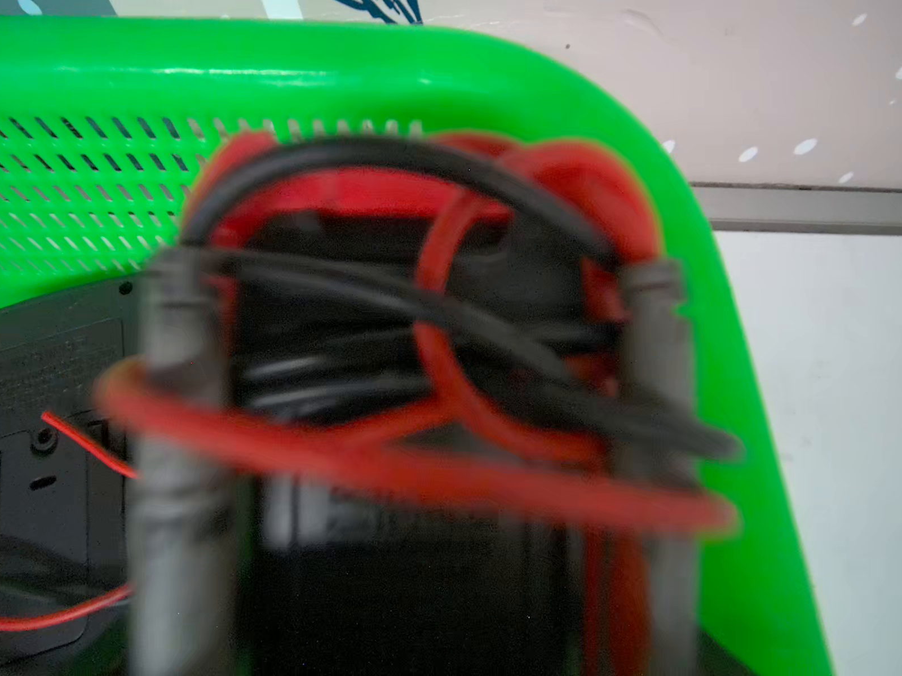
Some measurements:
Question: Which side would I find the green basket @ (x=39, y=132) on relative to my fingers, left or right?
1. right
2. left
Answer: 2

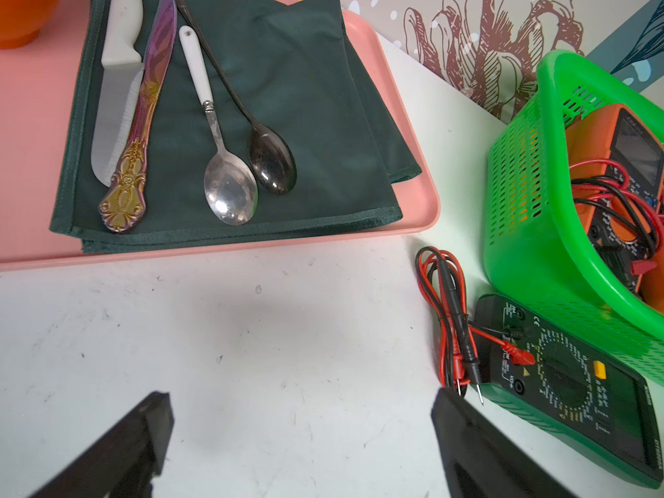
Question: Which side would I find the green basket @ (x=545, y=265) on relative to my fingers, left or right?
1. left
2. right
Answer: 2

